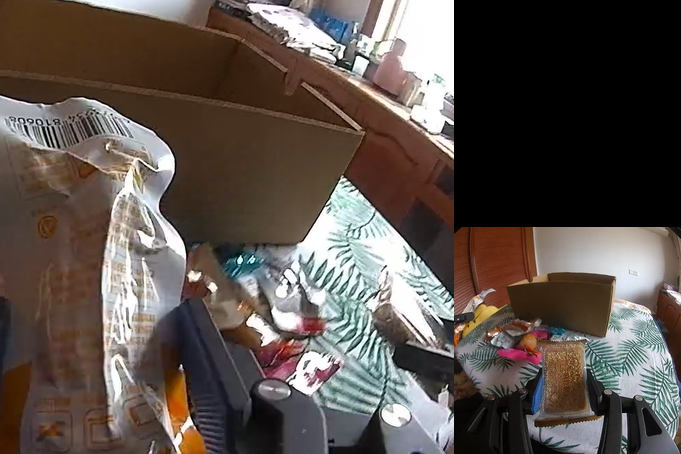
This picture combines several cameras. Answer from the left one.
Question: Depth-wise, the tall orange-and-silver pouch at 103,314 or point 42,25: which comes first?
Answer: The tall orange-and-silver pouch at 103,314.

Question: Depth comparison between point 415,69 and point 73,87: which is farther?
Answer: Point 415,69.

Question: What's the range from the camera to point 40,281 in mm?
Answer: 99 mm.

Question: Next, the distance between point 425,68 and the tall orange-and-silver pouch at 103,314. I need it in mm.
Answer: 1911 mm.

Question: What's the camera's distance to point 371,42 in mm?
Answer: 1786 mm.

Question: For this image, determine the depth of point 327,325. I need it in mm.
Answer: 330 mm.

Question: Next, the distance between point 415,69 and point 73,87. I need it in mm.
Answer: 1777 mm.

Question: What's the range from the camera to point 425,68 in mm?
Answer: 1621 mm.

